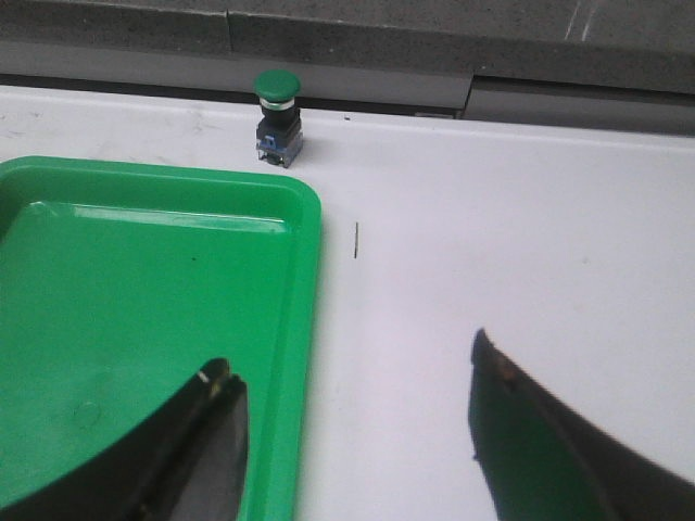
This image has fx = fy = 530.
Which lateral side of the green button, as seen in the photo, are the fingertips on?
right
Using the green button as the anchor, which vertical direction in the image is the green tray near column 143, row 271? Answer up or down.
down
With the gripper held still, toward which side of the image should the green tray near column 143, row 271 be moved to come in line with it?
right
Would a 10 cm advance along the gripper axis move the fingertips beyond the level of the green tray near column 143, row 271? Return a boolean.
false
